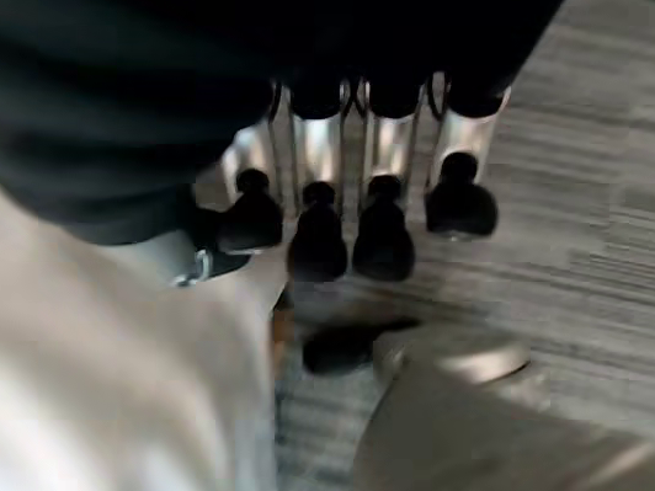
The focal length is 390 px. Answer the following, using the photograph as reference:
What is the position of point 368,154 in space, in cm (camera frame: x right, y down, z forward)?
(1.5, -3.2, 13.8)

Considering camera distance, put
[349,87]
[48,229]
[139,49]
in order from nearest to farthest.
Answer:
[139,49]
[349,87]
[48,229]

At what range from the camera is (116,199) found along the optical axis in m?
0.077

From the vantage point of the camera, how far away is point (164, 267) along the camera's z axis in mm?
101

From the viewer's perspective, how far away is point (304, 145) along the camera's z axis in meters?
0.126

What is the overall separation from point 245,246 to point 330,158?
1.73 inches

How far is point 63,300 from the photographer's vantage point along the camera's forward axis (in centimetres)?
16.0

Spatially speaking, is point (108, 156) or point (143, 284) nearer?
point (108, 156)

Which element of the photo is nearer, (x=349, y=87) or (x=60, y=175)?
(x=60, y=175)

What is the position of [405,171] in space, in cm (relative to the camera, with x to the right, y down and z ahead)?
(2.9, -2.7, 14.2)

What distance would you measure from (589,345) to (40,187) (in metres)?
1.011

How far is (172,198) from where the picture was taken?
0.294 ft

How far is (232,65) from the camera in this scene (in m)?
0.064

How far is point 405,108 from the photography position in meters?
0.120

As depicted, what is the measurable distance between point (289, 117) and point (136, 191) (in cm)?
6.5

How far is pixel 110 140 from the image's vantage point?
63 mm

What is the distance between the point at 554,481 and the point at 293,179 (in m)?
0.212

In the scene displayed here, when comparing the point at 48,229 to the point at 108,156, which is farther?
the point at 48,229

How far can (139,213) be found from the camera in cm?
8.3

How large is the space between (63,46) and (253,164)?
0.072 m

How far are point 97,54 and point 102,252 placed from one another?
0.138 metres

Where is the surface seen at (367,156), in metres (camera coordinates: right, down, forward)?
(0.014, -0.031, 0.138)

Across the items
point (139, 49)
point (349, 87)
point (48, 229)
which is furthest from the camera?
point (48, 229)
